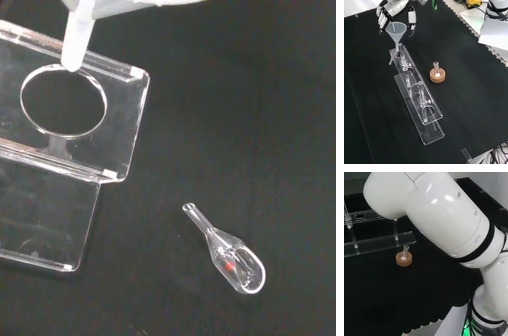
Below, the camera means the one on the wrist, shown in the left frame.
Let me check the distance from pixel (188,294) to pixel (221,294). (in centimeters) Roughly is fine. 3 cm
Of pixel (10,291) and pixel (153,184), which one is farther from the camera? Pixel (153,184)
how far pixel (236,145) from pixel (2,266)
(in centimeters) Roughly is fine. 28 cm
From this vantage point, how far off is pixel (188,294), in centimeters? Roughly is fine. 40 cm
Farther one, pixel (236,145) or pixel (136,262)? Pixel (236,145)
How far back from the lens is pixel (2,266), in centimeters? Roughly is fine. 36 cm
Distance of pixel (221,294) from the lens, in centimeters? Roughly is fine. 42 cm
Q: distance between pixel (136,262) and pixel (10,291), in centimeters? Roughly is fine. 11 cm
